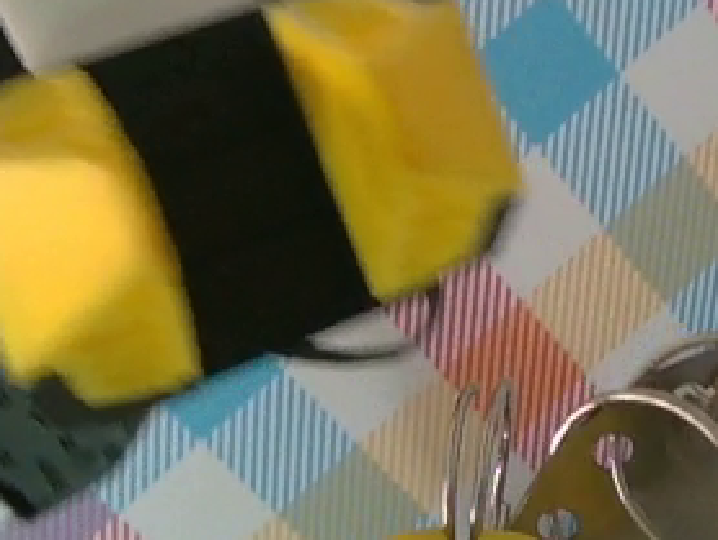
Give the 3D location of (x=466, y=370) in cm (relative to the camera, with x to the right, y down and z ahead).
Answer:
(8.7, 8.0, 82.0)

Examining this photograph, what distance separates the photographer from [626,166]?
0.791 m

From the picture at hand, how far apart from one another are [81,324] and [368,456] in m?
0.709

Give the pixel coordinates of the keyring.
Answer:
[468,476]

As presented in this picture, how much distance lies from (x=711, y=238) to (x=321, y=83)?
722mm

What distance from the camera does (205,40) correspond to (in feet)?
0.668

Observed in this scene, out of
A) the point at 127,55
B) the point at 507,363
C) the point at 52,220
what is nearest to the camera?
the point at 52,220

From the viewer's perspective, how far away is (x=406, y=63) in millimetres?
142

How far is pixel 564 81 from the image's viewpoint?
30.28 inches

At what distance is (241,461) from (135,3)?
648mm

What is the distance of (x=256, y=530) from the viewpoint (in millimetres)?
837

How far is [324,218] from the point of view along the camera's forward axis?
0.681 ft

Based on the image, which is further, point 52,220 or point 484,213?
point 484,213

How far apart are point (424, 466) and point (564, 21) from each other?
373 mm

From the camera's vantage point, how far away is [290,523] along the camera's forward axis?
838mm

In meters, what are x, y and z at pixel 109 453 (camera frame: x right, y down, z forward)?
(-0.073, 0.054, 0.309)

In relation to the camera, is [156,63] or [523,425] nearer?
[156,63]

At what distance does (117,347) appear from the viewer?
0.144m
